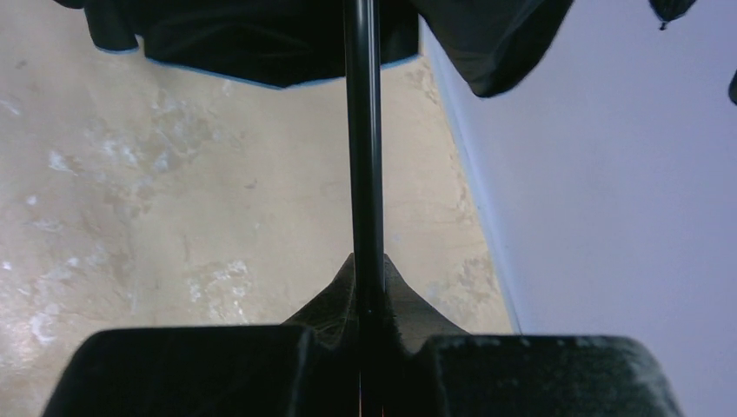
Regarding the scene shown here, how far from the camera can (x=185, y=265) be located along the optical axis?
1.514 feet

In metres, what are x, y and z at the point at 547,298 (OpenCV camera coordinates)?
(0.302, 0.149, 0.659)

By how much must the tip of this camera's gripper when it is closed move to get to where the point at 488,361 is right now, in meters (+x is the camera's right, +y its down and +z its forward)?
(0.012, -0.013, -0.115)

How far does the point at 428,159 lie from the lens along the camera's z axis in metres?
0.654

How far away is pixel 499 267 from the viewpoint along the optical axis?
2.316 ft

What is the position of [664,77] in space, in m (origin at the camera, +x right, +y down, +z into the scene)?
(0.337, -0.159, 0.436)

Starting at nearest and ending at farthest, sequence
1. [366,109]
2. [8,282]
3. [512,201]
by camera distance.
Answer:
[366,109]
[8,282]
[512,201]

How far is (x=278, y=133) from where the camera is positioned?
53.5 centimetres

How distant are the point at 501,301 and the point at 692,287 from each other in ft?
0.953

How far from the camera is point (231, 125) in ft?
1.659

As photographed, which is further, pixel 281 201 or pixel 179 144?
pixel 281 201

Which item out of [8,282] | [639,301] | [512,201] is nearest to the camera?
[8,282]

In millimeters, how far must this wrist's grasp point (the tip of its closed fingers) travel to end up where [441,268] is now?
512

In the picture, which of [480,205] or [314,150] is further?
[480,205]

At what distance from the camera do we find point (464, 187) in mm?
686

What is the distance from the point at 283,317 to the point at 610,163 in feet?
1.614

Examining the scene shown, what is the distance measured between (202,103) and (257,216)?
0.164 m

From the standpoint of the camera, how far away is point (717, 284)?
1.474ft

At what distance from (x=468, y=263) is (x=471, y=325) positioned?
0.107 meters

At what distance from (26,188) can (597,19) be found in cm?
69.6

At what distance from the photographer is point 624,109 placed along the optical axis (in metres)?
0.479

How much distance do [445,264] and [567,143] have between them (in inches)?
10.56

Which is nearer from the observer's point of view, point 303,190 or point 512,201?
point 303,190

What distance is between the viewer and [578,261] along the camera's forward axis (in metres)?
0.591

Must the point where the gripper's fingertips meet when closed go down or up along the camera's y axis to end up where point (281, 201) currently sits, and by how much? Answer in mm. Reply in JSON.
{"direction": "up", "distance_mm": 42}

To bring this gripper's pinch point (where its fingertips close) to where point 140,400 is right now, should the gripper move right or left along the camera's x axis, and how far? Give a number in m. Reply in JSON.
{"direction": "left", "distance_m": 0.018}

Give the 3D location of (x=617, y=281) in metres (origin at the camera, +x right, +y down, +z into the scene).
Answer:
(0.355, 0.099, 0.550)
